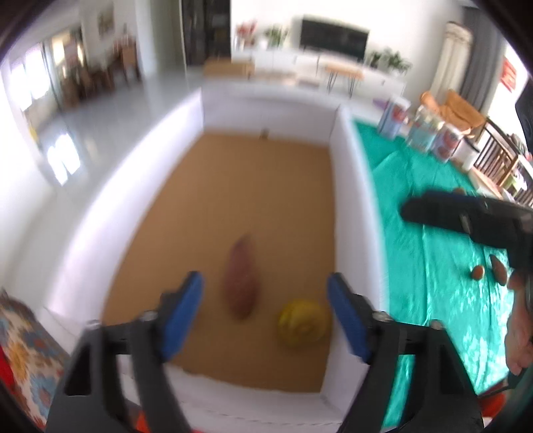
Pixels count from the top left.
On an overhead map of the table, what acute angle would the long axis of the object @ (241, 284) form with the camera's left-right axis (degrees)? 86°.
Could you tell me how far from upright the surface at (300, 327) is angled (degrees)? 68°.
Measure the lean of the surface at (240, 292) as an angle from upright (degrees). 82°.
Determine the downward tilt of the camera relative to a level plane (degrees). 54°.
